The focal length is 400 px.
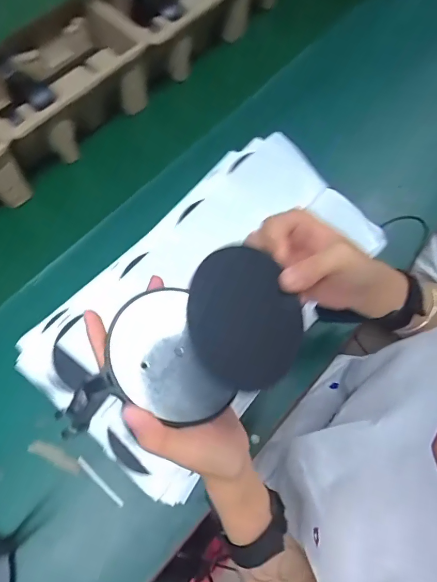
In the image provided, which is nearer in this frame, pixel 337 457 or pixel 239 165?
pixel 337 457

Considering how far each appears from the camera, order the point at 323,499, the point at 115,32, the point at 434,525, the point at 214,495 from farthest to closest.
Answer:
the point at 115,32 → the point at 323,499 → the point at 214,495 → the point at 434,525

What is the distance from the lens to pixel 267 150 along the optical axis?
21.50 inches

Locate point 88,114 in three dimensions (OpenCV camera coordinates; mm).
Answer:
(-197, -266, 603)

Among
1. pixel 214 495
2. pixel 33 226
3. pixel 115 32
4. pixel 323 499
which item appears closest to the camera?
pixel 214 495

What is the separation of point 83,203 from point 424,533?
661 millimetres

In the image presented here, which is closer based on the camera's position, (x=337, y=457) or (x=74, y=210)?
(x=337, y=457)

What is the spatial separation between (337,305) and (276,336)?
100 mm

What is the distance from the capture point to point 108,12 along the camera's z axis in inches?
21.67

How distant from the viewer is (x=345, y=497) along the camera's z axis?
0.296 meters

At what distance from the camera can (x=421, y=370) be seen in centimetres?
31.8

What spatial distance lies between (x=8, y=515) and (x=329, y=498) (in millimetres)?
333

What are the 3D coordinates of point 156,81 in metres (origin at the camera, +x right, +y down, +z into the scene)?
(-0.094, -0.319, 0.608)

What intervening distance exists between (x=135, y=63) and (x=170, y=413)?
1.598 ft

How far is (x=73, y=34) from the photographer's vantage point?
0.552m

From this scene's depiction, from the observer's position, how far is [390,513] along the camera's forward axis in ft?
0.850

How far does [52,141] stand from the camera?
54.7cm

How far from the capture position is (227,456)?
268mm

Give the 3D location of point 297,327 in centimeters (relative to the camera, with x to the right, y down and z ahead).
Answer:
(5.4, 2.5, 27.3)

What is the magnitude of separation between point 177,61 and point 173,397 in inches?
21.88

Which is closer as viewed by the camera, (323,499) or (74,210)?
(323,499)

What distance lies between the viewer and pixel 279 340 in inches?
10.46

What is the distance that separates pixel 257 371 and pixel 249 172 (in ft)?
1.198
